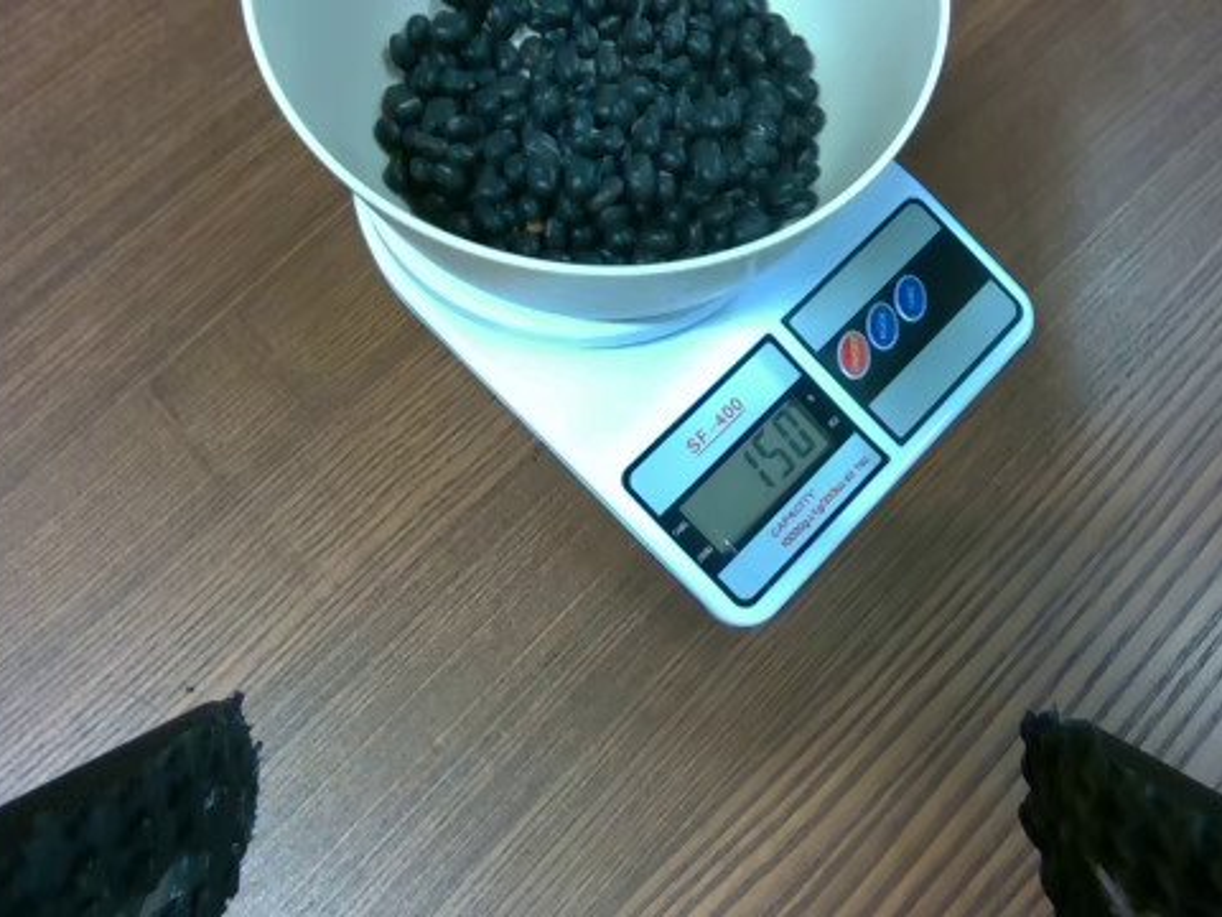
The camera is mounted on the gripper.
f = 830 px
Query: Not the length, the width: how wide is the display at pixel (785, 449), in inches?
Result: 0.8
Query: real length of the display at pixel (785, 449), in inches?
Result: 2.0
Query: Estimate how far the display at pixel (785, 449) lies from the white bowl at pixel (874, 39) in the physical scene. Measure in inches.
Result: 4.7
